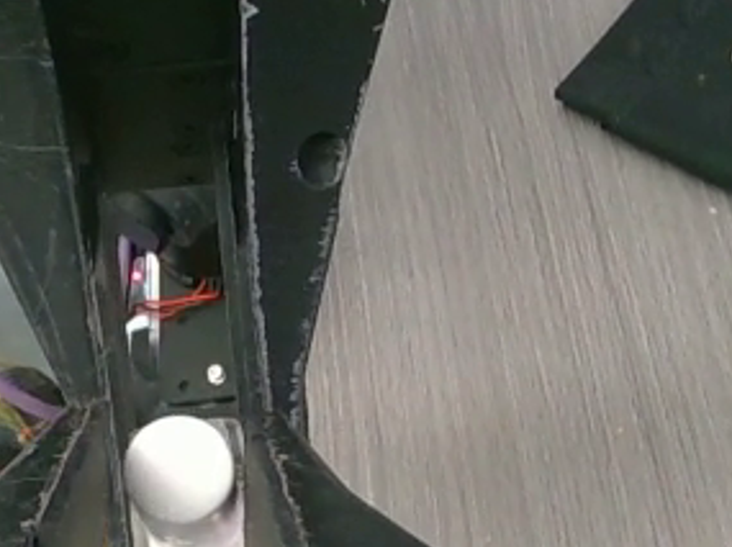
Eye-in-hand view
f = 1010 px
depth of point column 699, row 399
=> About 0.500 m.
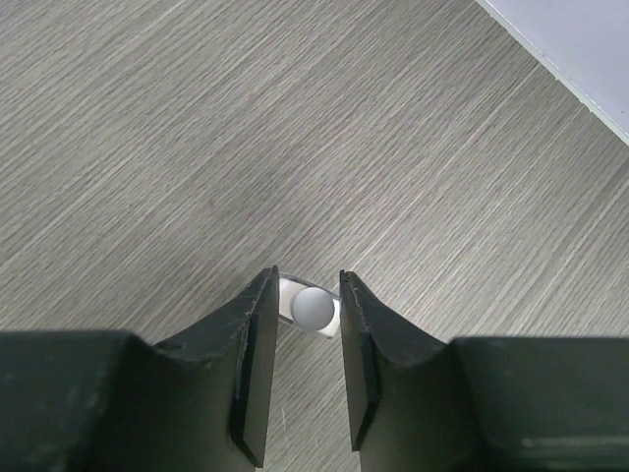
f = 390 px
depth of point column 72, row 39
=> About 0.211 m.
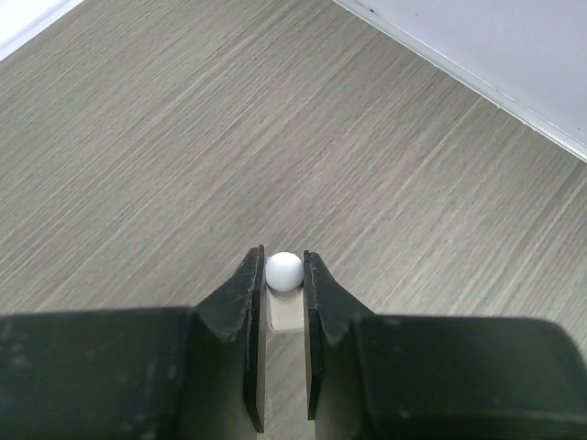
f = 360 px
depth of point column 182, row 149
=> About 0.265 m.
